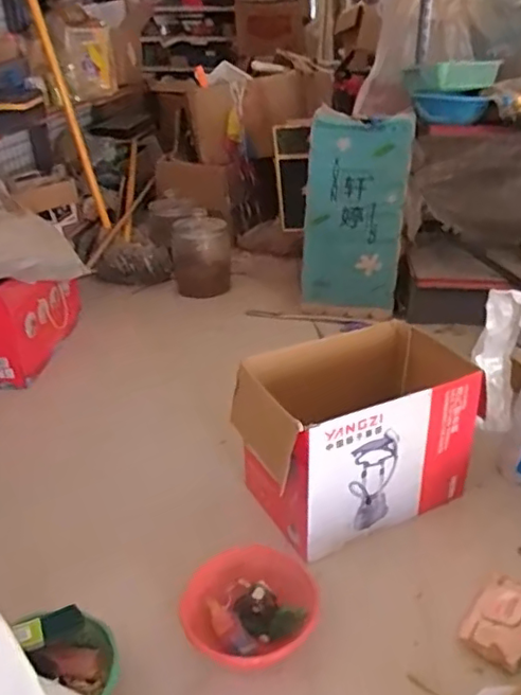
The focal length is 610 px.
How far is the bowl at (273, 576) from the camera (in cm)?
108.8
